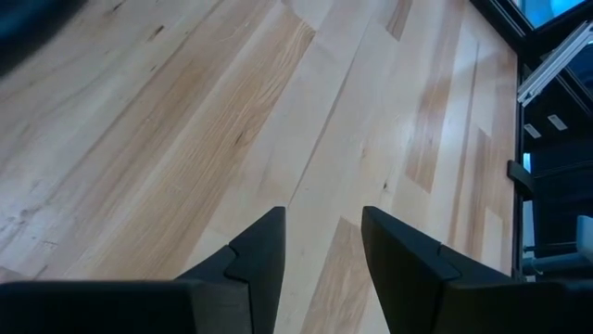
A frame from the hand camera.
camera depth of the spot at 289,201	21.8 cm
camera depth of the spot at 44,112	15.9 cm
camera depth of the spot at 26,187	14.7 cm
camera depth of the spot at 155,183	17.7 cm
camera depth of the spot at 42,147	15.4 cm
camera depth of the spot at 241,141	21.2 cm
